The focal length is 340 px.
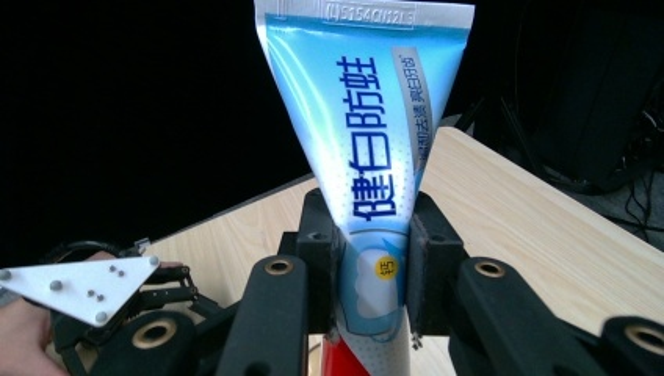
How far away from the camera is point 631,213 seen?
1151mm

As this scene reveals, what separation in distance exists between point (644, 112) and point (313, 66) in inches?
55.66

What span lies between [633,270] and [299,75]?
39.3 cm

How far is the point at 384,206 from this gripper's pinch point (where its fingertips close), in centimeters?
3.0

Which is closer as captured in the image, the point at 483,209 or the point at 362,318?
the point at 362,318

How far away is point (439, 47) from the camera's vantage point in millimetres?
93

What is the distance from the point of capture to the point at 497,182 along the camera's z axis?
0.441 m

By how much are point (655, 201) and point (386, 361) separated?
1586mm

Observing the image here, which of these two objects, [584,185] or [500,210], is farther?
[584,185]

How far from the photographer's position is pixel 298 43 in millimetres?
89

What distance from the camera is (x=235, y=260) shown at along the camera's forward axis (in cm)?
41.6

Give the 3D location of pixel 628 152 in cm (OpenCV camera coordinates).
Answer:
(101.9, -12.0, 115.8)

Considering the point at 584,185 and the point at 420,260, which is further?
the point at 584,185

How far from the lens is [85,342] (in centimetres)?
27.0

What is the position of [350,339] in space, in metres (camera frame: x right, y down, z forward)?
(0.005, 0.037, 0.084)

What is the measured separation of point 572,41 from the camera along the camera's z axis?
1049mm

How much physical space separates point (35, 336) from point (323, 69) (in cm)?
32.6

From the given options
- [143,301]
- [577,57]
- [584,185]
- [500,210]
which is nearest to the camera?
[143,301]

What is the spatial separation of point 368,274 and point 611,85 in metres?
1.283

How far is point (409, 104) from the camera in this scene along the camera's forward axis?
88 millimetres

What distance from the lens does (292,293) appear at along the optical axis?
6.2 cm

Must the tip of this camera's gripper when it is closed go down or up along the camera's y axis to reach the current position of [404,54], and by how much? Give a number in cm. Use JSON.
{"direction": "up", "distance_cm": 4.2}

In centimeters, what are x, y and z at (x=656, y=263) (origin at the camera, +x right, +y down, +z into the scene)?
(31.1, 7.3, 32.4)

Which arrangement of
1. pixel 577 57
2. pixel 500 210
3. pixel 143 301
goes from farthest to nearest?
1. pixel 577 57
2. pixel 500 210
3. pixel 143 301

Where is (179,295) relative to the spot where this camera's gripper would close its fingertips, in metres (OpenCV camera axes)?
(-0.155, 0.097, 0.213)

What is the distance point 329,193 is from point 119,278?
0.791ft

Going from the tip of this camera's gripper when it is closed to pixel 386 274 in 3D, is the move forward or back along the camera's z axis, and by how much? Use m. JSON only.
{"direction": "back", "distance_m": 0.030}
